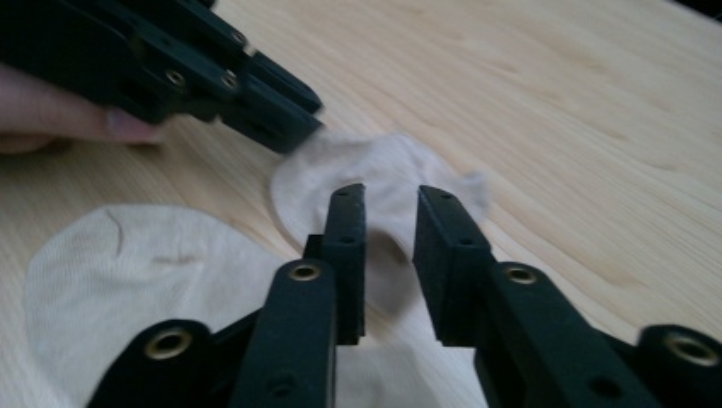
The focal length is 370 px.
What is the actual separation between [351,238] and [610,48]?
1.083 ft

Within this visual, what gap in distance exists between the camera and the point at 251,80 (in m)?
0.15

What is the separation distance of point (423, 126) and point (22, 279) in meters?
0.20

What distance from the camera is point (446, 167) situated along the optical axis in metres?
0.20

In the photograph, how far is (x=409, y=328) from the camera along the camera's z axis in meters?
0.15

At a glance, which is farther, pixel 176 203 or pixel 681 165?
pixel 681 165

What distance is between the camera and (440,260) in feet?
0.27

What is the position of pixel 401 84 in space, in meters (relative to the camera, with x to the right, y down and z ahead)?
(0.027, -0.079, 0.243)

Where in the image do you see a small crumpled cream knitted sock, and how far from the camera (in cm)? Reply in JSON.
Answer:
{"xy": [387, 174], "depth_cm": 18.7}

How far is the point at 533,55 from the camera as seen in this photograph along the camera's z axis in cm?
28.1

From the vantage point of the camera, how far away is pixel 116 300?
0.481 feet

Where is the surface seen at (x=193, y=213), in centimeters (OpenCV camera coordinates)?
(-7.7, 0.4, 17.0)

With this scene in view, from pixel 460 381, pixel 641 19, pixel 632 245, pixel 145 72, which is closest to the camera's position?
pixel 145 72

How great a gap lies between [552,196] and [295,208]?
0.14m

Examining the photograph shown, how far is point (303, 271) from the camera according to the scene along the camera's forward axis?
73 mm

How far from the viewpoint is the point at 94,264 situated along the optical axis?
150 millimetres

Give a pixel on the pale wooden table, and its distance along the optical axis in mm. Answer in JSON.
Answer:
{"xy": [596, 128], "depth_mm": 240}

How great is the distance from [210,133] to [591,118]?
24.1cm

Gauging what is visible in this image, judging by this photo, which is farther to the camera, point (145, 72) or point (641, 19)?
point (641, 19)
